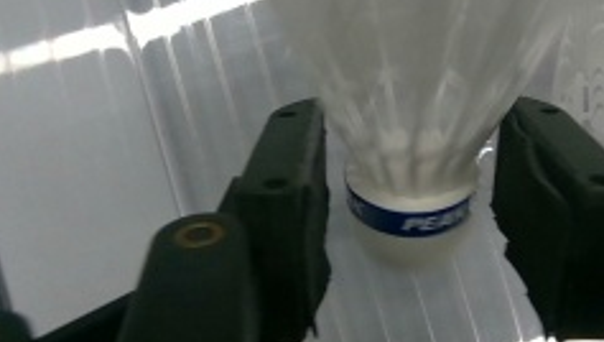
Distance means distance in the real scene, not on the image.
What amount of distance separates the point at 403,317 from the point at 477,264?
0.073 ft

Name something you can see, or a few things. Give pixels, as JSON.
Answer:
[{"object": "clear tray", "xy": [26, 177]}]

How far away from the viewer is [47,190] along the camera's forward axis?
0.466 ft

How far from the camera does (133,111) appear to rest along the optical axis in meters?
0.142

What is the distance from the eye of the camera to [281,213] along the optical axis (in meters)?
0.077

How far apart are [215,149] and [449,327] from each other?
0.072 metres

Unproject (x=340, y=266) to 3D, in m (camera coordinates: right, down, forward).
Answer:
(0.010, 0.023, 0.135)

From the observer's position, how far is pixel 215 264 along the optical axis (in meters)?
0.071

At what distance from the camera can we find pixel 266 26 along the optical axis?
14.0cm

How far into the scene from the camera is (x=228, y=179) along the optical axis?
139mm

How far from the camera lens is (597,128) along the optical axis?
0.424ft

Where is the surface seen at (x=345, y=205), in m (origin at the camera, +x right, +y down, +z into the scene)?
(0.010, 0.008, 0.129)

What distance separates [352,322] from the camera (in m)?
0.134

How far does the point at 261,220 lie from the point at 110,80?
3.25 inches
